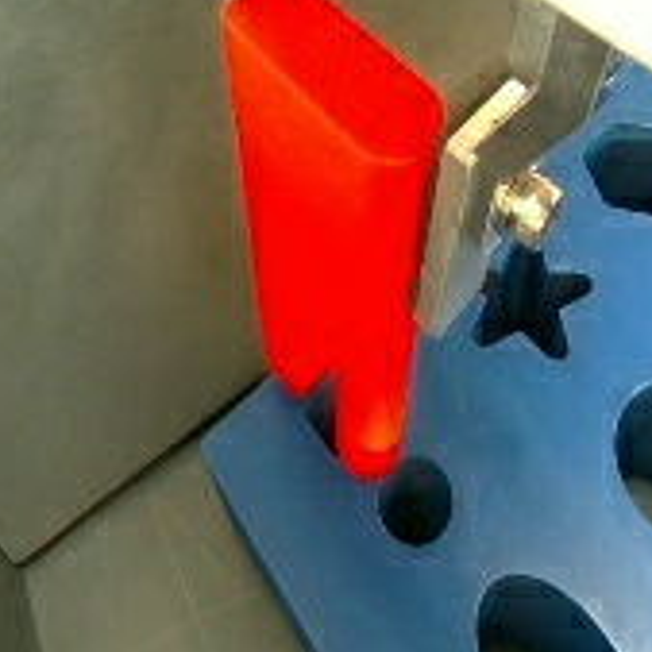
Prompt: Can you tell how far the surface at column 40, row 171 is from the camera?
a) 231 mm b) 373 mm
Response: a

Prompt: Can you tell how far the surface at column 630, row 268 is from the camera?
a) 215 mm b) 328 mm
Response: a

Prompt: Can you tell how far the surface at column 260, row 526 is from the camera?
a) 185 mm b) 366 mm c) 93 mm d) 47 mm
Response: a

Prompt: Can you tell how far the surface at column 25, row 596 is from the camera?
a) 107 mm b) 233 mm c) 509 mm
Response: b

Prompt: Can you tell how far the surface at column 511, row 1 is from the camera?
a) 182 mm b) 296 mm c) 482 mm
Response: b

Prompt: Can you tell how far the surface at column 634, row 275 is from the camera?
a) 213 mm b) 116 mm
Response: a

